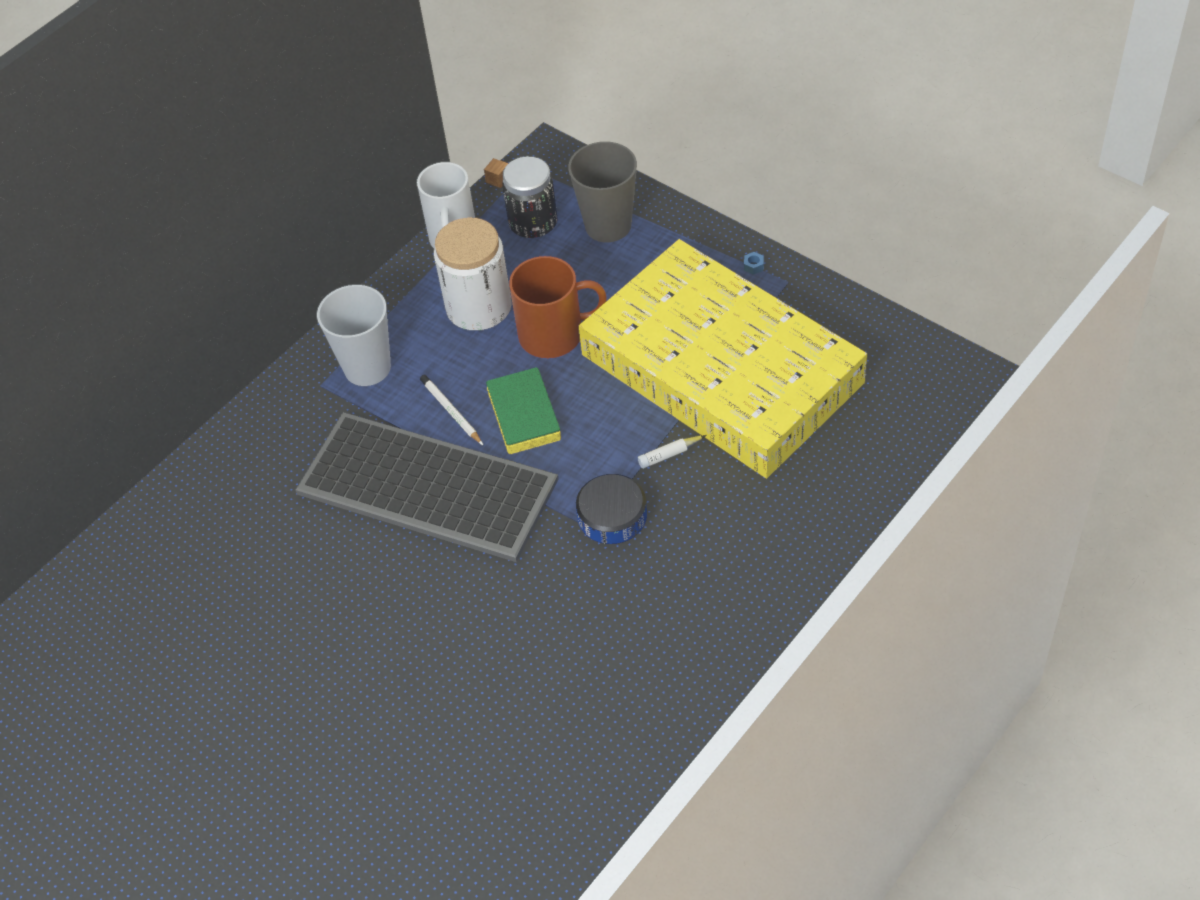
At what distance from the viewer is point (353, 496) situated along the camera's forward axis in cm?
212.5

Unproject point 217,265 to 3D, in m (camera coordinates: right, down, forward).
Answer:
(-0.549, -0.265, 2.474)

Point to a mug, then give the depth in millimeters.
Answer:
(444,196), 2298 millimeters

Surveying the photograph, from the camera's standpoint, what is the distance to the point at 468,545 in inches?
81.95

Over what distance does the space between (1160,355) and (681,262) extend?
1.221m

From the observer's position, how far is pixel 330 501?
2131 mm

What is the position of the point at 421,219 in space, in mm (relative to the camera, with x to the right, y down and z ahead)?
(-293, -378, 2824)

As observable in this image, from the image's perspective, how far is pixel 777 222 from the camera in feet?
10.980

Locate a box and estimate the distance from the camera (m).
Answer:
[723, 356], 2.161 m

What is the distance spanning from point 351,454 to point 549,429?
25.1cm

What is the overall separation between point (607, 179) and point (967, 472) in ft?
2.757

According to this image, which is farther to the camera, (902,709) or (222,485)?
(222,485)

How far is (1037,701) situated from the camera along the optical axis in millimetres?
2695

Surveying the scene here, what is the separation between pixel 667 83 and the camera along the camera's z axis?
3607mm

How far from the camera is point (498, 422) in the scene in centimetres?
218.5

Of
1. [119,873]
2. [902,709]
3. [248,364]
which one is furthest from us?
[248,364]

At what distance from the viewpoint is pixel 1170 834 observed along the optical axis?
8.365ft

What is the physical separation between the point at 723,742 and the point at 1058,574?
1.005 m

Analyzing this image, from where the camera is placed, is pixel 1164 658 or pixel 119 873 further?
pixel 1164 658
